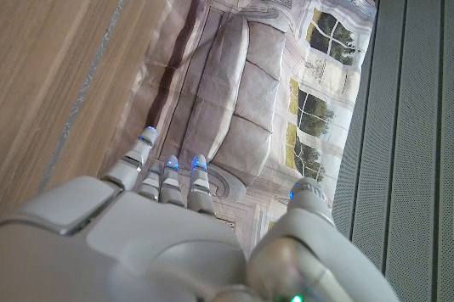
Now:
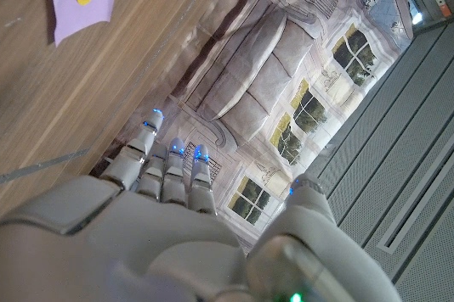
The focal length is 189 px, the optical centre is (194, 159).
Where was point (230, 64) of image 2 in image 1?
[201, 89]
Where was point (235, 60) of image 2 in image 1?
[205, 83]
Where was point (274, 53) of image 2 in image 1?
[248, 60]
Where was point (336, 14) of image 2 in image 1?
[296, 3]
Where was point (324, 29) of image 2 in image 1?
[290, 19]
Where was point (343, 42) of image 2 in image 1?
[313, 28]
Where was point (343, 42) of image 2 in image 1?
[314, 28]
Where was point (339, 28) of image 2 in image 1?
[304, 15]
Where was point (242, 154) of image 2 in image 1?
[256, 195]
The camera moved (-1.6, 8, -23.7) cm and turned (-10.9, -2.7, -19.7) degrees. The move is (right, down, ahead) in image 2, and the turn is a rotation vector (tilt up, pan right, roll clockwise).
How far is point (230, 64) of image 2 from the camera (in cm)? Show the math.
Match in image 1: (201, 89)
Lens distortion: small, but non-square pixels can throw off triangulation
Estimated depth ~ 75.5 cm
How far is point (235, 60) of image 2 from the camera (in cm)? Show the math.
Match in image 1: (205, 83)
Lens distortion: small, but non-square pixels can throw off triangulation
Estimated depth ~ 75.6 cm
